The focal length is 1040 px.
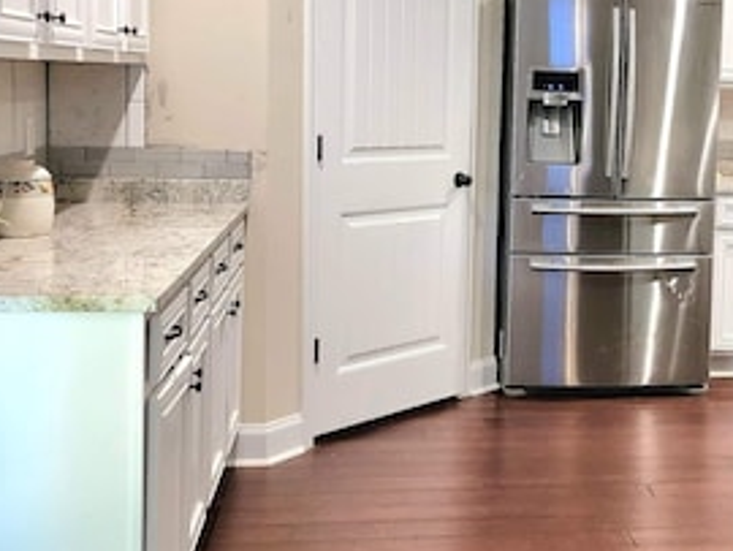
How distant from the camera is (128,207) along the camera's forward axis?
3556 mm

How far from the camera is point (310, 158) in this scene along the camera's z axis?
376 cm

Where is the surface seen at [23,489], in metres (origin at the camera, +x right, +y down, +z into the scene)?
(-0.65, 0.41, 2.21)

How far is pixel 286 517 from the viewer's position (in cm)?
331

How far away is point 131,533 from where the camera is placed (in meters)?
2.22

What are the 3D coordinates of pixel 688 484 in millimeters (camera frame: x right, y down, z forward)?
(1087, 708, 3460)

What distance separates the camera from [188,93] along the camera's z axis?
3640 millimetres

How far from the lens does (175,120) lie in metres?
3.66

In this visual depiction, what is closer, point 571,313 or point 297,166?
point 297,166

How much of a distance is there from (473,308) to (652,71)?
1269 millimetres

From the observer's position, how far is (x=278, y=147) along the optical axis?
3688mm

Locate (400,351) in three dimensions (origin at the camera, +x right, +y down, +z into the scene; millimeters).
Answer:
(146, 295, 4207)

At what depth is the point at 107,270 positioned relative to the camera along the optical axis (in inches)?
94.0

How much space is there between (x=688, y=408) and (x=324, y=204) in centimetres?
178

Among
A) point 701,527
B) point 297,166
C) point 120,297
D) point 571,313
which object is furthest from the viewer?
point 571,313

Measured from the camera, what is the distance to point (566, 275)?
173 inches

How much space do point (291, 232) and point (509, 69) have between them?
1227mm

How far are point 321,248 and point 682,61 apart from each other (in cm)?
172

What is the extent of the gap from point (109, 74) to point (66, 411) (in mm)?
1761

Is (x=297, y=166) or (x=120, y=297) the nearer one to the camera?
(x=120, y=297)

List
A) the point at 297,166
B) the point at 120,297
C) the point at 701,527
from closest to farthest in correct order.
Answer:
1. the point at 120,297
2. the point at 701,527
3. the point at 297,166

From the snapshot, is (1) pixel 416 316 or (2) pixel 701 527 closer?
(2) pixel 701 527

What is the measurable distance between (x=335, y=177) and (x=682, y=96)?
1.55 metres
